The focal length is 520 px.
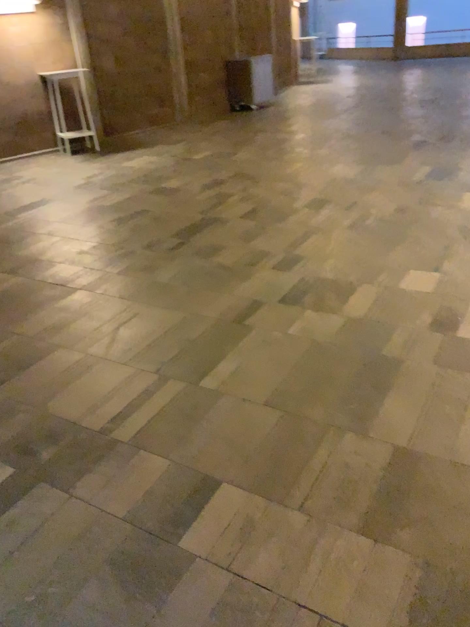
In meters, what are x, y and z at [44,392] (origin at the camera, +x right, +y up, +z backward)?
(-0.92, -0.41, -2.54)

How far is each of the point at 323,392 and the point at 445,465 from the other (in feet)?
2.01

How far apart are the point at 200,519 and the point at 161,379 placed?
34.7 inches

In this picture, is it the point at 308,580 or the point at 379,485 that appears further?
the point at 379,485

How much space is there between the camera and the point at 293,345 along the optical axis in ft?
8.99

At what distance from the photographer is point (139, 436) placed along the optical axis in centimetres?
219

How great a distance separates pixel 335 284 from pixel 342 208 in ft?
4.61

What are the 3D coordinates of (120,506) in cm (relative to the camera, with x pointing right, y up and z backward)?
(-40, -71, -185)

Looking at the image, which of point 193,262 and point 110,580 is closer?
point 110,580

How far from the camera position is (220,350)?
2.73 metres

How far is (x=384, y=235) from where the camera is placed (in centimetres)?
396

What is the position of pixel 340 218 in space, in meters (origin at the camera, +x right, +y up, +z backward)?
(0.88, 0.74, -4.34)

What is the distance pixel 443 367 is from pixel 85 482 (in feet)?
5.48

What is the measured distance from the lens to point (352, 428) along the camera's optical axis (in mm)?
2131

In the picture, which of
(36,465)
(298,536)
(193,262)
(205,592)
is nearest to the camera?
(205,592)

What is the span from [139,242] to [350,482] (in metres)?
2.94

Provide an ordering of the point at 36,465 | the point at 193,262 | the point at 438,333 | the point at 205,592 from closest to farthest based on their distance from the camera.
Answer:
1. the point at 205,592
2. the point at 36,465
3. the point at 438,333
4. the point at 193,262

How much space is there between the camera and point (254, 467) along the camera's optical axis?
1.98m

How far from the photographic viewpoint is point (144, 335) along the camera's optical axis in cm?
294

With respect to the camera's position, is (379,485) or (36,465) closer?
(379,485)

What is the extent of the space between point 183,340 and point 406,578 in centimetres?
166

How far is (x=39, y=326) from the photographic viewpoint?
314 cm

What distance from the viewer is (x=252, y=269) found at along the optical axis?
143 inches
